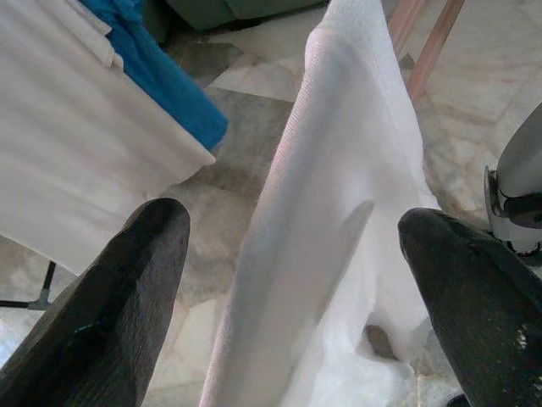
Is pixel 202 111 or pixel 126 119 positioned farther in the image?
pixel 202 111

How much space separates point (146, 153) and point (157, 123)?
0.224ft

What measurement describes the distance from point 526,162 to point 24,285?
4.072 feet

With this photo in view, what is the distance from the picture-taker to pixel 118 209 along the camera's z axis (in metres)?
0.728

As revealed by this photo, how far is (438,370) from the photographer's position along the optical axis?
0.606 metres

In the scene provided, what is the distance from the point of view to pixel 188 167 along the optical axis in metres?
0.843

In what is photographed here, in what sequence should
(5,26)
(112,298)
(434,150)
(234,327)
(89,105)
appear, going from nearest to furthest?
(112,298), (234,327), (5,26), (89,105), (434,150)

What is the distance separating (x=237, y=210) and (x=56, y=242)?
1.315 feet

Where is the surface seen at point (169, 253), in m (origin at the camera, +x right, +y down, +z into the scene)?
(-0.026, 0.013, 0.085)

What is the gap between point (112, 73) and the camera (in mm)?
611

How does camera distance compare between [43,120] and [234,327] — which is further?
[43,120]

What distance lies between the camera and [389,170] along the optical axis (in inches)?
5.20

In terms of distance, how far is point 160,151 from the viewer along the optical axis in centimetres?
76.3

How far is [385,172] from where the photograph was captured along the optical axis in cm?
13.1

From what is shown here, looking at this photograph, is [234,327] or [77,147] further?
[77,147]

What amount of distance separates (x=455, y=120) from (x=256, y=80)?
0.567 meters

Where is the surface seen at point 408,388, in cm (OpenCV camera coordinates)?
(24.5, 33.6, 60.8)

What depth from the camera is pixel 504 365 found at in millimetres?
60

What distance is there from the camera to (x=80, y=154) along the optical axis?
25.05 inches

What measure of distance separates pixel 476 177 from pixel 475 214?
89 millimetres

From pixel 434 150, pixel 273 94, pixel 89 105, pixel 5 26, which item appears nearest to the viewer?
pixel 5 26

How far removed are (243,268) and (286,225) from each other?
1.7cm

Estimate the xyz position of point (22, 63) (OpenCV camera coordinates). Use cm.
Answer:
(-38.4, -21.4, 51.9)
